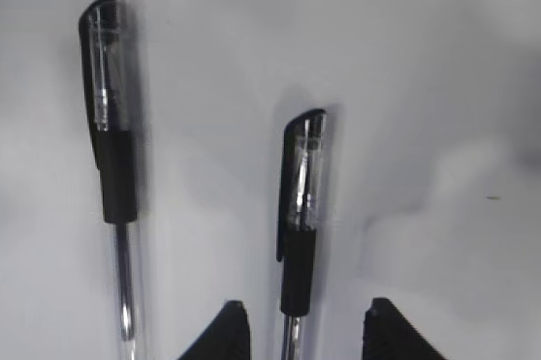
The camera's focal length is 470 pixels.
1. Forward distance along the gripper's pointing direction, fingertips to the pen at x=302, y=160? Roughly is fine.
~5 centimetres
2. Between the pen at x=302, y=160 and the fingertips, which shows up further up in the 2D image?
The pen at x=302, y=160
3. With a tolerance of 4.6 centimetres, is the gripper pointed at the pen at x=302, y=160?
Yes
